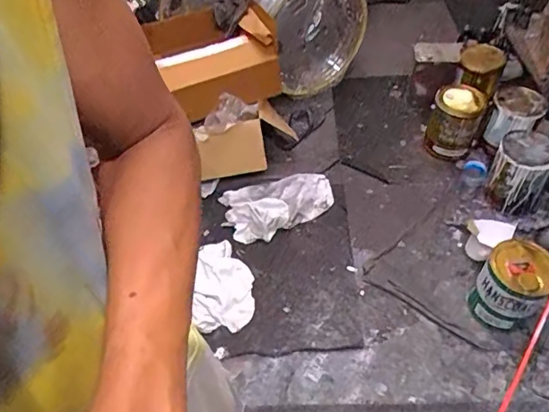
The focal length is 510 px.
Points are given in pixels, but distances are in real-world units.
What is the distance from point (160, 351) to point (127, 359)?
1.9 cm

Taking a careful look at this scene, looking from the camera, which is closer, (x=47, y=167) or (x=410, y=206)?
(x=47, y=167)

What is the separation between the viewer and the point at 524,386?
1.230m

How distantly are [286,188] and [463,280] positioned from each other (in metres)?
0.597

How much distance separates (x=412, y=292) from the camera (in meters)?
1.417

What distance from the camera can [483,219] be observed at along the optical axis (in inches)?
57.46

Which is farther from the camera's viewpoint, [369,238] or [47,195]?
[369,238]

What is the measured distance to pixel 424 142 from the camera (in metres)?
1.754

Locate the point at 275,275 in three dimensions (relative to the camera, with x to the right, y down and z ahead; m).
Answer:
(0.004, 0.199, 1.450)

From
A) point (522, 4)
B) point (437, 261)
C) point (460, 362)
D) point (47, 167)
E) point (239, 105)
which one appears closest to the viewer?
point (47, 167)

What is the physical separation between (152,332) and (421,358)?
1.149 meters

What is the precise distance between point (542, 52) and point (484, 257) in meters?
0.856

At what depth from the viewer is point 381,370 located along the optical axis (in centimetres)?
126.8

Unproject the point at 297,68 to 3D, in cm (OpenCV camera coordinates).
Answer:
(8.6, -51.5, 189.5)

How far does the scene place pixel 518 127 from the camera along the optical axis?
1.596m

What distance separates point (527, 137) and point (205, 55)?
107.6 centimetres

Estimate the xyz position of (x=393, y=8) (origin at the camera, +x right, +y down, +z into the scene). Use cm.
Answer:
(63.1, -105.0, 269.0)

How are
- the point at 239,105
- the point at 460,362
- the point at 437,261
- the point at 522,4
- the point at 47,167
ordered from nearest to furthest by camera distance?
the point at 47,167 → the point at 460,362 → the point at 437,261 → the point at 239,105 → the point at 522,4

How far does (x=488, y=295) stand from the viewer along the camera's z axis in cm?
126.4

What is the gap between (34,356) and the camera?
30.1 cm

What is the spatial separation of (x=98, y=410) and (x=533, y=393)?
1227mm

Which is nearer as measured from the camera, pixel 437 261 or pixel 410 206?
pixel 437 261

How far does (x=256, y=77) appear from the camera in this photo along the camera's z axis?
161.8cm
